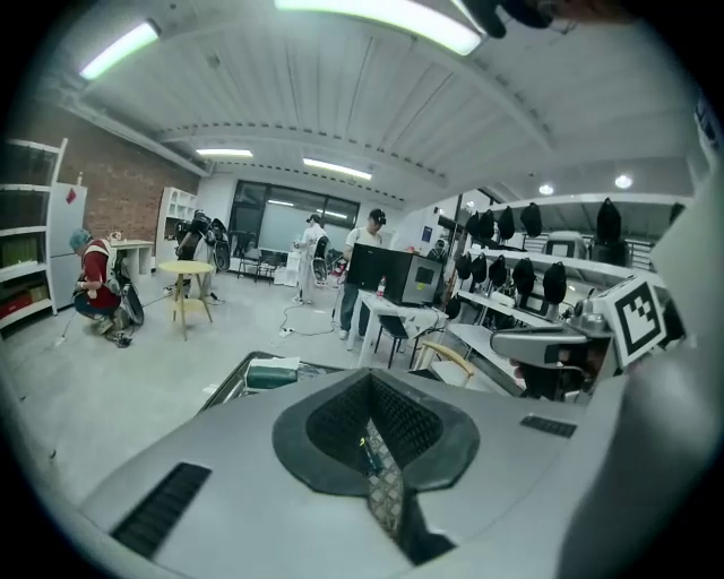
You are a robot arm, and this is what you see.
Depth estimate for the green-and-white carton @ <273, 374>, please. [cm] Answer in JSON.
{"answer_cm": 45.1}
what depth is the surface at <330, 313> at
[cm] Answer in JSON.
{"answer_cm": 286.7}
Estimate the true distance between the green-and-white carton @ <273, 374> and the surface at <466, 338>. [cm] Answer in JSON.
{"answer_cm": 152.7}
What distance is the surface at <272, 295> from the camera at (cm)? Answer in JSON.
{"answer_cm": 304.8}
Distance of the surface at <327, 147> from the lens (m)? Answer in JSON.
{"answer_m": 2.164}
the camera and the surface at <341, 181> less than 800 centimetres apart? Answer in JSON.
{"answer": true}
